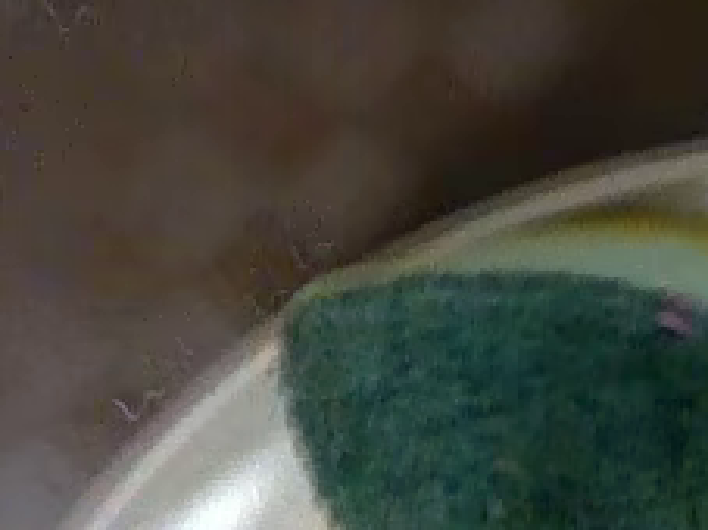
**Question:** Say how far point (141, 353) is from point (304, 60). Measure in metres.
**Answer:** 0.038 metres

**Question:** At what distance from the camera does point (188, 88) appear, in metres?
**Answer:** 0.119 metres

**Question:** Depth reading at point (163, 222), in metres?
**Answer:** 0.122 metres

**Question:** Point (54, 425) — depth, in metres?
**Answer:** 0.127 metres

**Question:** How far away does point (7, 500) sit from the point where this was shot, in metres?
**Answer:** 0.129 metres

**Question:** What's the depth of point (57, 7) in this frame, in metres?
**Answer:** 0.119 metres

